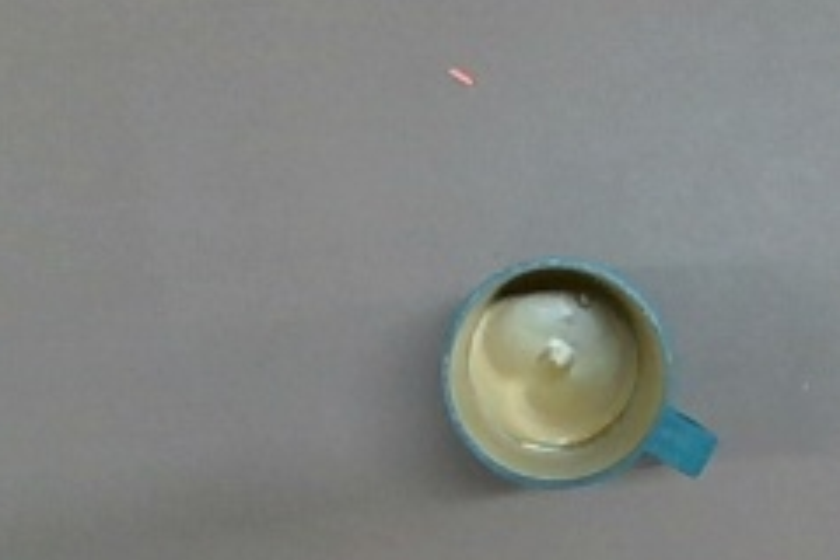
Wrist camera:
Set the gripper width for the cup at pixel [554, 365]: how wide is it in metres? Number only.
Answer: 0.094
